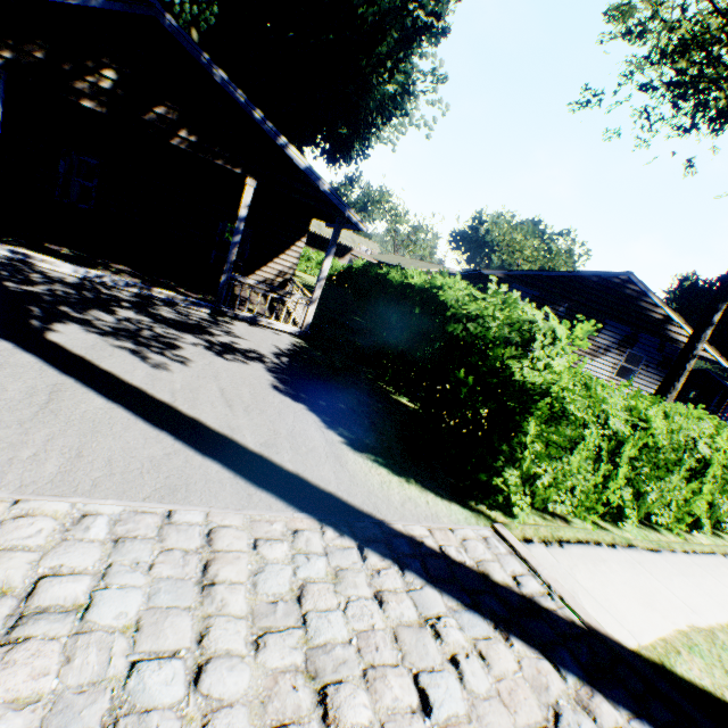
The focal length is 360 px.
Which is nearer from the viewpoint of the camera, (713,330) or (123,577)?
(123,577)

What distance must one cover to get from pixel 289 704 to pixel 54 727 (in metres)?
1.16

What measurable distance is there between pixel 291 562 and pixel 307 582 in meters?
0.24

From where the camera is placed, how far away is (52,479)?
3.12 meters

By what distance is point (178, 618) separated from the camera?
240cm

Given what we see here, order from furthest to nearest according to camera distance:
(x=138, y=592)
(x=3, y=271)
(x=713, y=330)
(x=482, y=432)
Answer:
(x=713, y=330)
(x=3, y=271)
(x=482, y=432)
(x=138, y=592)

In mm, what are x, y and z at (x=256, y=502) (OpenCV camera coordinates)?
(-1108, 1425, 3752)

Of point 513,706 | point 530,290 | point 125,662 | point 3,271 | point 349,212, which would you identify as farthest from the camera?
point 530,290

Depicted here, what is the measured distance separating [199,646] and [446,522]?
3161 millimetres

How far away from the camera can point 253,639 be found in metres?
2.44

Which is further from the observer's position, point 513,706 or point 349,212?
point 349,212

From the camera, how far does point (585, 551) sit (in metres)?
5.04

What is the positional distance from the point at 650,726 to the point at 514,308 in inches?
172

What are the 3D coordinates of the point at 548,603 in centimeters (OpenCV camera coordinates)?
(196, 253, 385)

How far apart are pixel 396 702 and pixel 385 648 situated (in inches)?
13.6

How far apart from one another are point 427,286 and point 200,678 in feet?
24.2

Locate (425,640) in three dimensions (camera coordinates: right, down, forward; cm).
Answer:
(49, 220, 290)

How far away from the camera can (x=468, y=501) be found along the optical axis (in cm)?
537

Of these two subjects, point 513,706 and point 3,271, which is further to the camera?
point 3,271

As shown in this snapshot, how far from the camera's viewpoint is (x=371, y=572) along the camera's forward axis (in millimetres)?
3385

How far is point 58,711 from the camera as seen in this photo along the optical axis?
1793 mm

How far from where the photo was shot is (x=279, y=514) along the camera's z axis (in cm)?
368

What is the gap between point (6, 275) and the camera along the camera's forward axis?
23.2 feet
